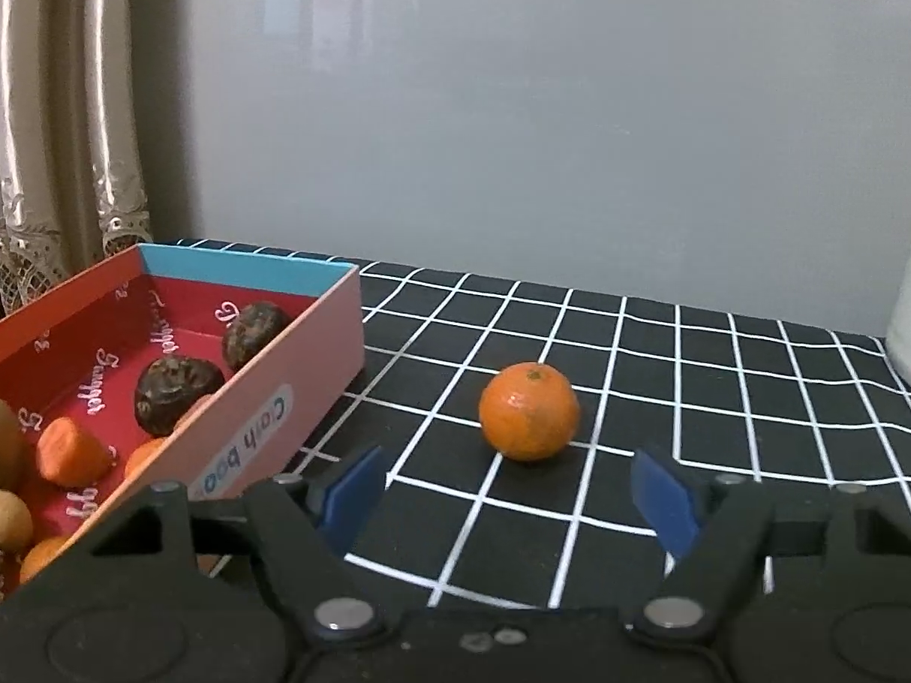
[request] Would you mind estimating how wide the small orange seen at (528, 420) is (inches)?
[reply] 1.6 in
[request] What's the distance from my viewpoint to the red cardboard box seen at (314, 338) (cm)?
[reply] 23.1 cm
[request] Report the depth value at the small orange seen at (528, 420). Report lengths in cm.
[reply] 21.8 cm
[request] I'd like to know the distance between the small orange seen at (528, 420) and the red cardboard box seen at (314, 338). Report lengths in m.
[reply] 0.097 m
